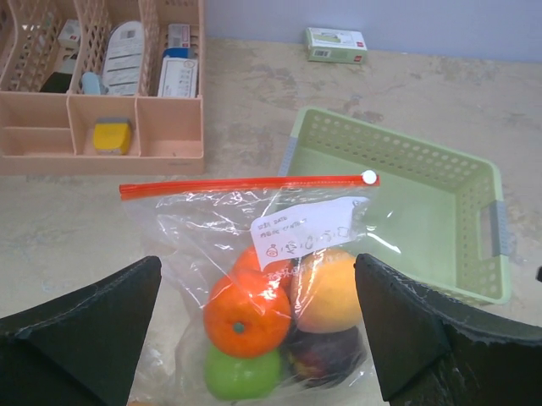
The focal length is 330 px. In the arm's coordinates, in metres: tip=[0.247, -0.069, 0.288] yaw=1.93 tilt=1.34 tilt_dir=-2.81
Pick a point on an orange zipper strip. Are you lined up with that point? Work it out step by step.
Orange zipper strip: at (332, 181)
Where the gripper would land, going straight down: (240, 320)
Offset right in the picture: about 0.087 m
Offset up in the picture: about 0.139 m
Picture right, in the arm's axes = (cos(yaw), sin(yaw)) = (cos(1.93), sin(1.93)) = (-0.352, 0.936)
Picture up, in the arm's axes = (-sin(yaw), cos(yaw)) = (-0.936, -0.352)
Move = offset right * picture right + offset up * picture up = 0.087 * (-0.352, 0.936) + 0.139 * (-0.936, -0.352) = (-0.161, 0.033) m
New position = tip + move = (0.247, -0.069) + (-0.161, 0.033) = (0.086, -0.036) m
Distance to move = sqrt((-0.161)^2 + 0.033^2) = 0.164 m
Lined up (within 0.02 m)? 0.164 >= 0.02, so no
